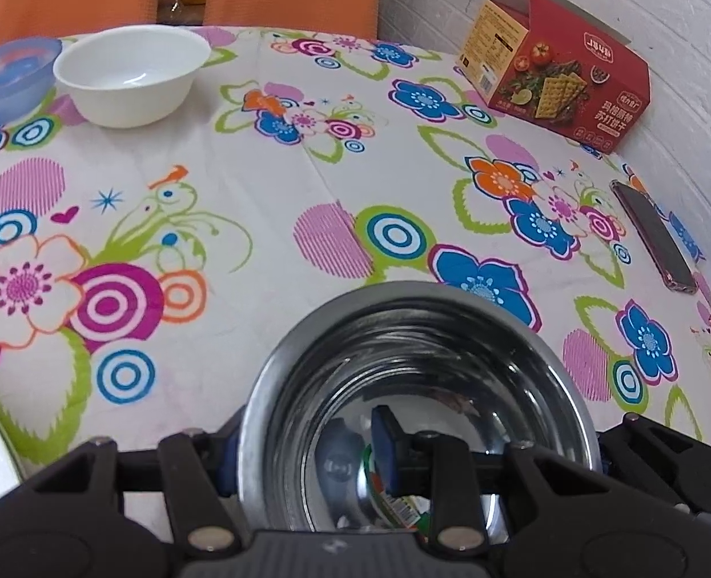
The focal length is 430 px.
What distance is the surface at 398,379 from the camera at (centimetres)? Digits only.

16.2

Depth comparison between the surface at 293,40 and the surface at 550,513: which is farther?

surface at 293,40

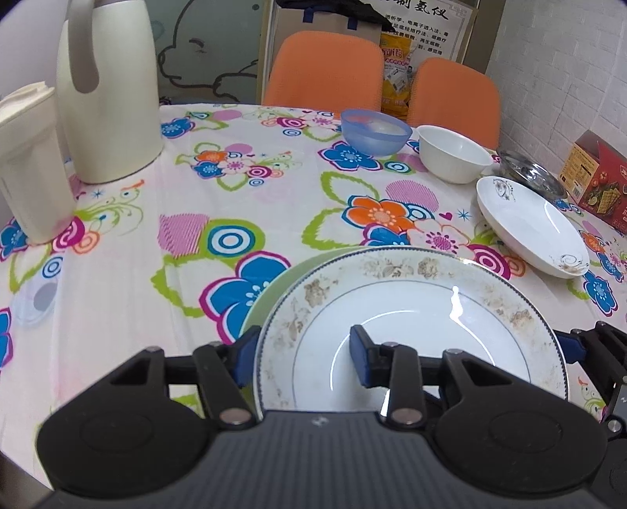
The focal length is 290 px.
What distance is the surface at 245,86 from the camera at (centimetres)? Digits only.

123.6

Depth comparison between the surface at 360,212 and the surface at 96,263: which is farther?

surface at 360,212

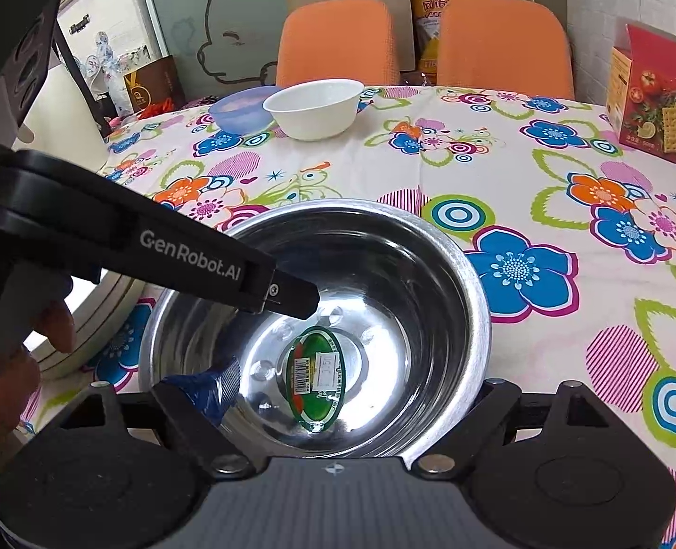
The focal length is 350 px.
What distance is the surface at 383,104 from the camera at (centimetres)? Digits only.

42.6

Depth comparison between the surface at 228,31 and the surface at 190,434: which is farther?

surface at 228,31

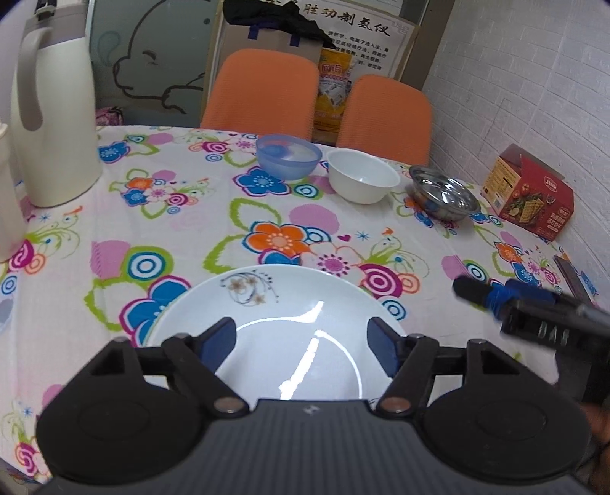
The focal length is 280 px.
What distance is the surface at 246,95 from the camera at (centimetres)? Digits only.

79.9

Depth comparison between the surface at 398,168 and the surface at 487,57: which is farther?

surface at 487,57

